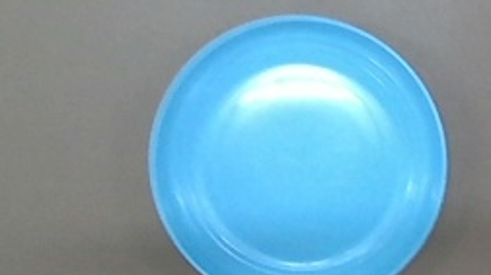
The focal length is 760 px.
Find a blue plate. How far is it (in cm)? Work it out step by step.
Pixel: (299, 158)
Edges: (149, 163), (447, 163)
Size in pixels = 447 − 149 = 298 px
Actual size ≈ 19.9 cm
Distance from the camera = focal length × actual size / size in pixels = 760 × 19.9 / 298 = 50.8 cm
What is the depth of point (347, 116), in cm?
52.1
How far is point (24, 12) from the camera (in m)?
0.507
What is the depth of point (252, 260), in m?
0.527
